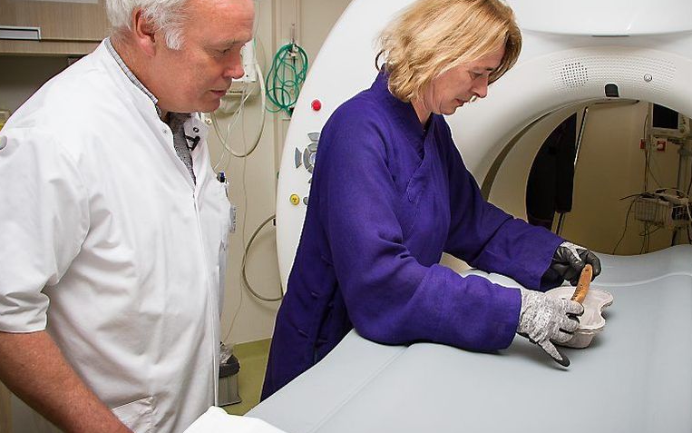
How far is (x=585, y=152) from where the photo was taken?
9.74ft

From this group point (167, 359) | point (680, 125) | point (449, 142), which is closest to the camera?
point (167, 359)

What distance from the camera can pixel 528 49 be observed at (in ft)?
4.49

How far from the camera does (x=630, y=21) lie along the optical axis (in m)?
1.23

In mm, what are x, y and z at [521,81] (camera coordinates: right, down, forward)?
(397, -306, 1389)

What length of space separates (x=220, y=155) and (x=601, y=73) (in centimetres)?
162

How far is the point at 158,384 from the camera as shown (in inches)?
42.2

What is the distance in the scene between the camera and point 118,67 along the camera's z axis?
1.02 m

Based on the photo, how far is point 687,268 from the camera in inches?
53.3

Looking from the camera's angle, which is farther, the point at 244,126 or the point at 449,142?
the point at 244,126

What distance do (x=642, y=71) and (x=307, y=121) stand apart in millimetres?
800

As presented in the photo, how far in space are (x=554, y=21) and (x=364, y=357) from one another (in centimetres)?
83

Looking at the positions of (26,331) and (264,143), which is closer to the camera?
(26,331)

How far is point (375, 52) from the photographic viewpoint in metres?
1.51

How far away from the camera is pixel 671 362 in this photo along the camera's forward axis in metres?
0.92

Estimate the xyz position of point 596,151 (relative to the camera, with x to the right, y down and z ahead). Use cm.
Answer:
(121, -32, 296)

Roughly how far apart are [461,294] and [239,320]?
1918 mm

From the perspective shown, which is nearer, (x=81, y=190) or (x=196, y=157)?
(x=81, y=190)

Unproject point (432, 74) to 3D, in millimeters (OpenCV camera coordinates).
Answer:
(158, -258, 1130)

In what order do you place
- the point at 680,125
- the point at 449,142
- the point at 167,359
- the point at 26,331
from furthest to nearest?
the point at 680,125, the point at 449,142, the point at 167,359, the point at 26,331

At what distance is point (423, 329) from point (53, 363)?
540 mm

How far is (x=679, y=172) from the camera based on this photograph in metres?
2.73

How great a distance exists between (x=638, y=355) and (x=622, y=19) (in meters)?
0.68
